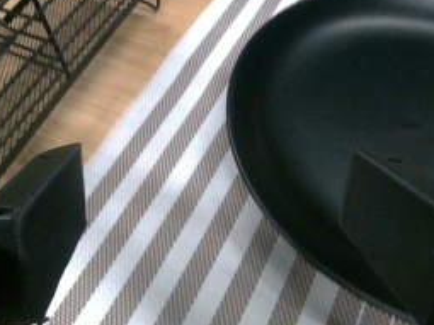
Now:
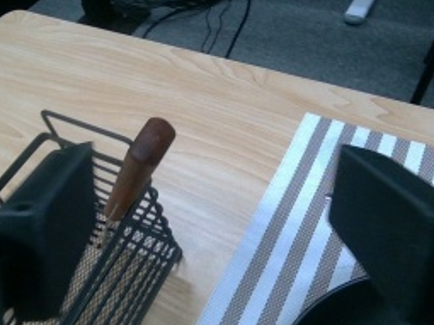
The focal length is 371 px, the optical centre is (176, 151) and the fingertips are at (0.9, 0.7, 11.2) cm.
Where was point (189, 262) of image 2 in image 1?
[168, 12]
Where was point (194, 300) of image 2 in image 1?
[171, 36]
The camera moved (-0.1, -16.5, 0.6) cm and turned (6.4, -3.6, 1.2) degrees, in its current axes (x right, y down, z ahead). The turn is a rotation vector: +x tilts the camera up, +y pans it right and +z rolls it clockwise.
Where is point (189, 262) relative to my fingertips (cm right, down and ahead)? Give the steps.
Same point in image 1: (168, 12)
Lens distortion: small
Corrected for the turn = (168, 12) rotated by (-6.4, 3.6, -1.2) degrees = (189, 57)
Shift in y = 57 - 262 = -205 px
Pixels from centre = 57 - 151 = -94 px
Depth = (focal length · move down - pixels from centre · move ahead) / shift = (371 · (-16.5) - (-94) · 0.6) / (-205) = (-6121.5 - (-56.4)) / (-205) = -6065.1 / (-205) = 29.6 cm
Right of the camera ≈ 1.1 cm
Down from the camera ≈ 9.0 cm
From the fingertips = (right, down, depth) - fingertips = (1.1, 9.0, 29.6) - (0.9, 0.7, 11.2) = (0.2, 8.3, 18.4) cm
Would the fingertips close on that exact spot? no
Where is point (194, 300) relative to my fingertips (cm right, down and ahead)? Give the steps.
Same point in image 1: (171, 36)
Lens distortion: small
Corrected for the turn = (171, 36) rotated by (-6.4, 3.6, -1.2) degrees = (192, 80)
Shift in y = 80 - 300 = -220 px
Pixels from centre = 80 - 151 = -71 px
Depth = (focal length · move down - pixels from centre · move ahead) / shift = (371 · (-16.5) - (-71) · 0.6) / (-220) = (-6121.5 - (-42.6)) / (-220) = -6078.9 / (-220) = 27.6 cm
Right of the camera = (x - centre x) · depth / focal length = (194 - 176) · 27.6 / 371 = 1.3 cm
Down from the camera = (y - centre y) · depth / focal length = (300 - 151) · 27.6 / 371 = 11.1 cm
From the fingertips = (right, down, depth) - fingertips = (1.3, 11.1, 27.6) - (0.9, 0.7, 11.2) = (0.4, 10.4, 16.4) cm
Would the fingertips close on that exact spot? no
